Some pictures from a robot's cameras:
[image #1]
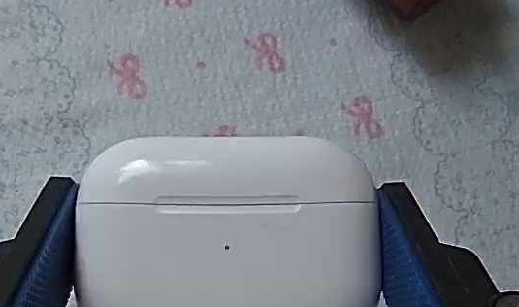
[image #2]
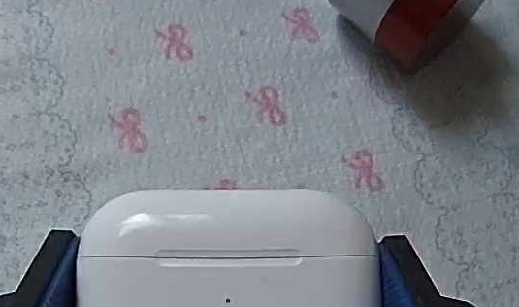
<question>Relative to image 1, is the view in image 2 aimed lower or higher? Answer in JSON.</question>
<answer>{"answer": "higher"}</answer>
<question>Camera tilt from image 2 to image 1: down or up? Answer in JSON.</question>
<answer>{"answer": "down"}</answer>
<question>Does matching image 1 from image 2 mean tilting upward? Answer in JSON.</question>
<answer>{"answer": "no"}</answer>
